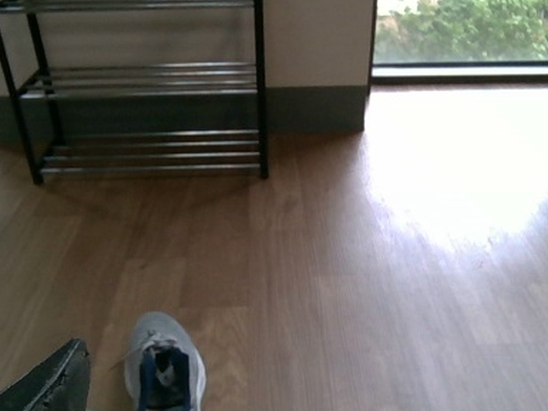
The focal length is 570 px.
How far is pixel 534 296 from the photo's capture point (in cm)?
87.6

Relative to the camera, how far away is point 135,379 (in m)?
0.622

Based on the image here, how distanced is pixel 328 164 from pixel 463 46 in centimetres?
76.5

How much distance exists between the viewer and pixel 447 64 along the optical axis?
69.58 inches

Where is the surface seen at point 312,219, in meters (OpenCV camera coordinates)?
(0.073, 0.028, 1.085)

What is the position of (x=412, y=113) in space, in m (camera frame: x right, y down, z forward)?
(0.384, -0.256, 1.587)

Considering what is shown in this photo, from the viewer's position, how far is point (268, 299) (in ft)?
2.868

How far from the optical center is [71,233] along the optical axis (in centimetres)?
104.9

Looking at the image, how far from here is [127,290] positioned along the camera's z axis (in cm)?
89.6

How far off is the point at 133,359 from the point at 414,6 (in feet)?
4.703

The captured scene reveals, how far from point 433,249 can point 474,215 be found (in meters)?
0.160

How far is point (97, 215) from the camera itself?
110.8 cm

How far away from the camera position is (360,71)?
4.305 ft

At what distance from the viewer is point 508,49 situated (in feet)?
5.796

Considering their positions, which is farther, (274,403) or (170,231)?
(170,231)

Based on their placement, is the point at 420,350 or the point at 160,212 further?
the point at 160,212

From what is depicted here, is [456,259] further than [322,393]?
Yes

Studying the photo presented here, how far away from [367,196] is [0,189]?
2.542 ft

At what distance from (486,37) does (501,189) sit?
76.5 cm

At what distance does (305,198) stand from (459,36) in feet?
3.024

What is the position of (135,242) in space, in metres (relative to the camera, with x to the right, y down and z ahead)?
(-0.248, 0.067, 1.021)

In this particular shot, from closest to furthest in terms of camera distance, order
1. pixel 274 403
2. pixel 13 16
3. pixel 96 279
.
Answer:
pixel 274 403 → pixel 96 279 → pixel 13 16

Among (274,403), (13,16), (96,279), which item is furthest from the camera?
(13,16)
